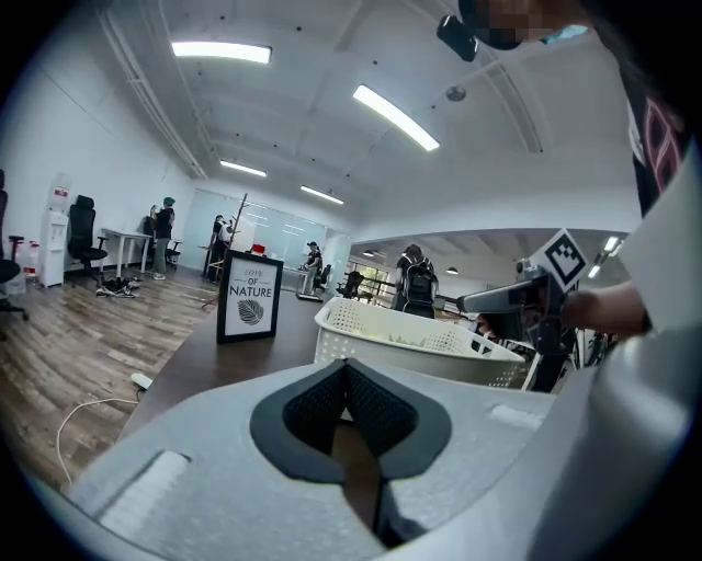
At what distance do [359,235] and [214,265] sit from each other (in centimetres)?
412.2

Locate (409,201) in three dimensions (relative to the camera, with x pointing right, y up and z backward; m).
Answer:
(1.487, 1.849, -3.611)

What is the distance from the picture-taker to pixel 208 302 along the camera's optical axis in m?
2.15

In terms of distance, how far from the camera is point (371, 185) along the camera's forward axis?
4.21 meters

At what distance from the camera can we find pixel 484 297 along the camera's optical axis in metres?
0.19

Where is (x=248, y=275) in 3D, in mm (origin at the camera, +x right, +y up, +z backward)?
(-230, 6, -353)

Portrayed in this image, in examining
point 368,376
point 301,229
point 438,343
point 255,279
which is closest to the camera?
point 368,376

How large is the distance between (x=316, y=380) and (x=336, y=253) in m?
5.26

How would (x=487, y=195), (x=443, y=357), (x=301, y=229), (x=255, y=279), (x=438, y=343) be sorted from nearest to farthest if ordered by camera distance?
(x=443, y=357) → (x=255, y=279) → (x=438, y=343) → (x=487, y=195) → (x=301, y=229)

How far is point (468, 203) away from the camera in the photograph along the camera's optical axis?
2356 mm

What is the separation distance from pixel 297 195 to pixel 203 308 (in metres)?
4.13

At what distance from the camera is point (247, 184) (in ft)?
13.43

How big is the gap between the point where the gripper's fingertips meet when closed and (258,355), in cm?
30.1

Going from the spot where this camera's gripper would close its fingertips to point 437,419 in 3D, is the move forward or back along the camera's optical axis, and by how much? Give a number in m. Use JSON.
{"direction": "back", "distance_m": 0.064}

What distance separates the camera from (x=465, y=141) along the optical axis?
1.93m

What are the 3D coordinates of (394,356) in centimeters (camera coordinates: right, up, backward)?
(5.8, -9.7, -18.9)

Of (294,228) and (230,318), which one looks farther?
(294,228)

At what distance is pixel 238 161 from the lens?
12.330ft

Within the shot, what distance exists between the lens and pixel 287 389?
6.8 centimetres

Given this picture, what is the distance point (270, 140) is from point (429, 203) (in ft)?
13.19

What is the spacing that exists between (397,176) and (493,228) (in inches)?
99.46

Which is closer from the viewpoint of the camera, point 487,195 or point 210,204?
point 487,195

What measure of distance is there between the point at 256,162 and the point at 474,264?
22.236 feet

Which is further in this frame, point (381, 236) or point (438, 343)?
point (381, 236)

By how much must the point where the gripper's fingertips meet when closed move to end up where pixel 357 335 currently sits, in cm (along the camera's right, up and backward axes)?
(0.3, -1.4, -7.8)

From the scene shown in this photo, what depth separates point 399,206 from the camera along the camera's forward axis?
3897mm

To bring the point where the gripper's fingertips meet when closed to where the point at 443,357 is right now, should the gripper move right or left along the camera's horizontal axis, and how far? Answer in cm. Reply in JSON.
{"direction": "right", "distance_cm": 11.7}
